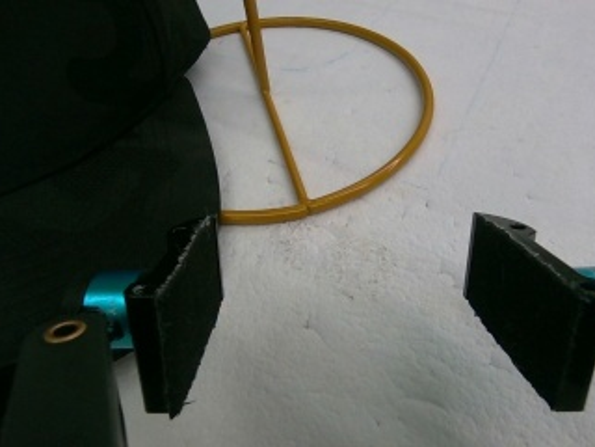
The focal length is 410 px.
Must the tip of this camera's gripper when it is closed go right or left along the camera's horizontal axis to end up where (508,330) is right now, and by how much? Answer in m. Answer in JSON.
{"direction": "right", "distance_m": 0.031}

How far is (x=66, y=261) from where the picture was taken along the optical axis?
0.414 feet

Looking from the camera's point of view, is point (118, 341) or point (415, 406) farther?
point (415, 406)

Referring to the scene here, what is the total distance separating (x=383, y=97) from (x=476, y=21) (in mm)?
89

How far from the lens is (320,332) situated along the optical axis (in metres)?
0.115

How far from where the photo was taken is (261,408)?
0.339ft

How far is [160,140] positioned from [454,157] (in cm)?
12.0

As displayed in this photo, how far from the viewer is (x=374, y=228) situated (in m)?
0.137

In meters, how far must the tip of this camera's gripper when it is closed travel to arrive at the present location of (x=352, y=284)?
0.018

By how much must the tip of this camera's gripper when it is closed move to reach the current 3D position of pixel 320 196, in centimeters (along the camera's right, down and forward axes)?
(-0.2, -1.6, 3.5)

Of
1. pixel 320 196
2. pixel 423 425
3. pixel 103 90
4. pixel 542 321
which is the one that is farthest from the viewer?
pixel 103 90

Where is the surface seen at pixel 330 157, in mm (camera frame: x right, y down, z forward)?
(13, -26, 161)

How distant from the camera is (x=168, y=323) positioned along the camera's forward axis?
0.220 feet

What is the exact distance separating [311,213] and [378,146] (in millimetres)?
44

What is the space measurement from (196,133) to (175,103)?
24mm

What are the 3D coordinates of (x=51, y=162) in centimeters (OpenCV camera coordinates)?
(-10.0, -2.5, 16.4)

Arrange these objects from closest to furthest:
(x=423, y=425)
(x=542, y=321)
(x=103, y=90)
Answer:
(x=542, y=321) → (x=423, y=425) → (x=103, y=90)

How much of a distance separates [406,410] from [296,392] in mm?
28

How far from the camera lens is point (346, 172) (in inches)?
6.08

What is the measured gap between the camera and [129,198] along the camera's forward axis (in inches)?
5.86

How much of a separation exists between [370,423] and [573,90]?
16.9 cm

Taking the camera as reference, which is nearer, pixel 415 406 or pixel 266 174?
pixel 415 406

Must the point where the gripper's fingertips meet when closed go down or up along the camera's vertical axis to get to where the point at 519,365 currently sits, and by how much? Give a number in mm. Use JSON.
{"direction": "down", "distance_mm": 21}

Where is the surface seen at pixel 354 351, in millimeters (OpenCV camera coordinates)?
(16, 35, 111)

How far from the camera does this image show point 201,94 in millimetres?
196

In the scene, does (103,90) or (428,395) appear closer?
(428,395)

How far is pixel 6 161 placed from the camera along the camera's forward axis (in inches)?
6.18
